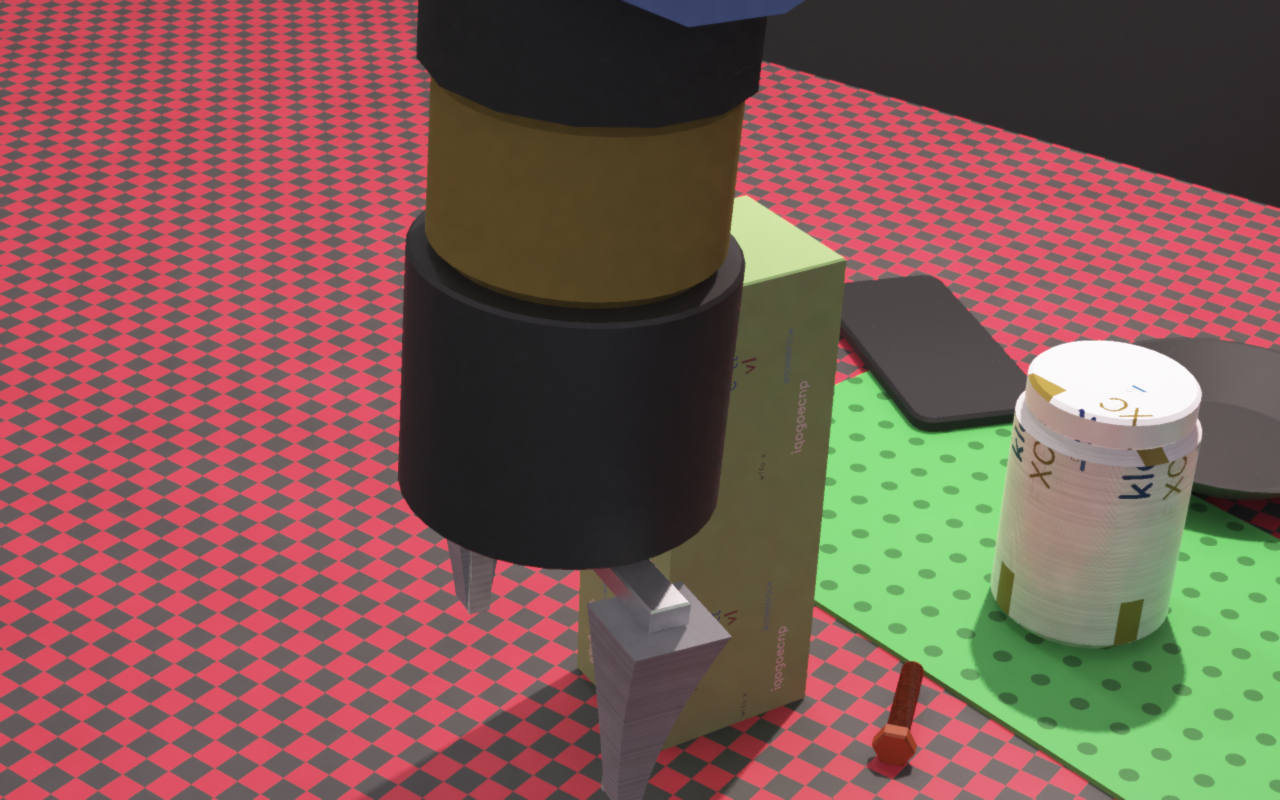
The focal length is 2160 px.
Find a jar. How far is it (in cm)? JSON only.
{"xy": [1096, 493], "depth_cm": 90.6}
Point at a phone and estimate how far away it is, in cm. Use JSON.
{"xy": [930, 353], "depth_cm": 116.9}
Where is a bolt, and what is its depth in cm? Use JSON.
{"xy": [900, 720], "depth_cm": 88.5}
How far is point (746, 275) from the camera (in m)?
0.80
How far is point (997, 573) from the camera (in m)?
0.97
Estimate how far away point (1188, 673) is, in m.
0.94
